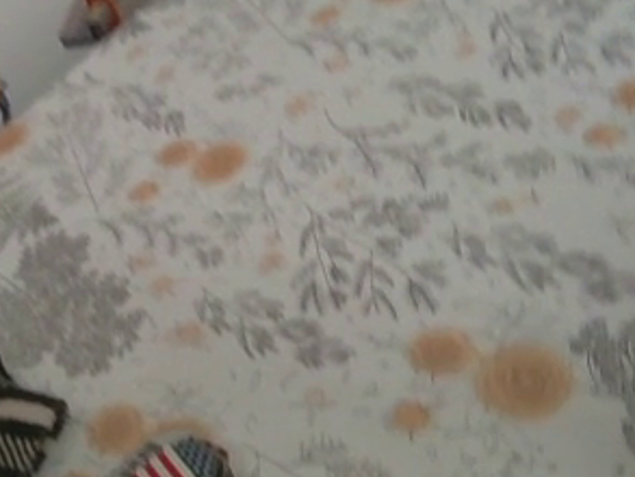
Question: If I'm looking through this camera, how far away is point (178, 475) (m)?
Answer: 0.378

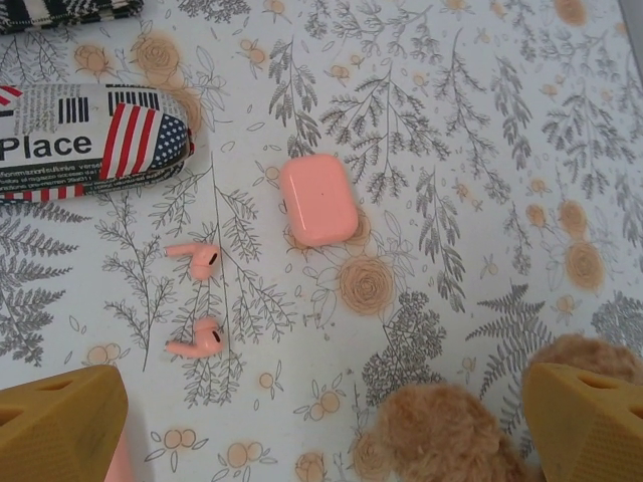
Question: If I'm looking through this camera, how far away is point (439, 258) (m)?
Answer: 0.289

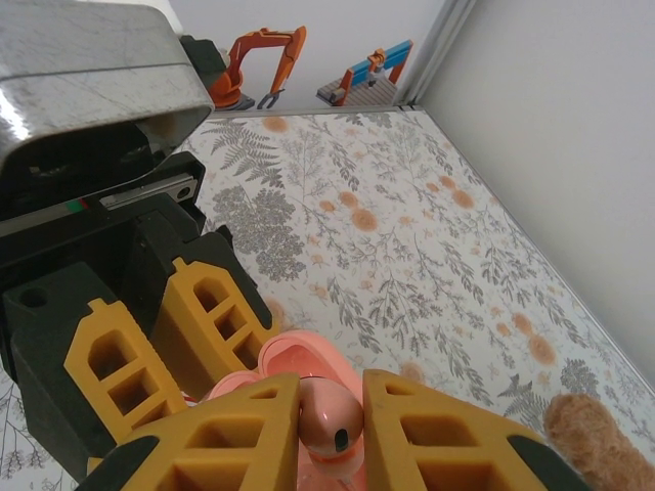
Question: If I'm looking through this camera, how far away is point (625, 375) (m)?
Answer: 0.550

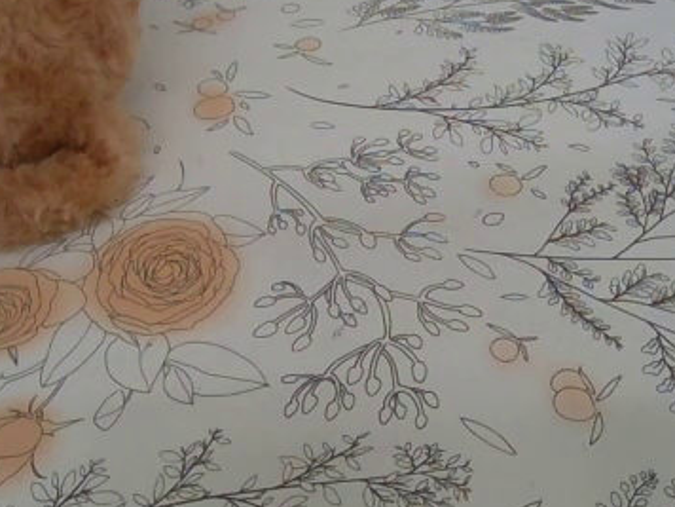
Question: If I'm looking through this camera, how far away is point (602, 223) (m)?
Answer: 0.201

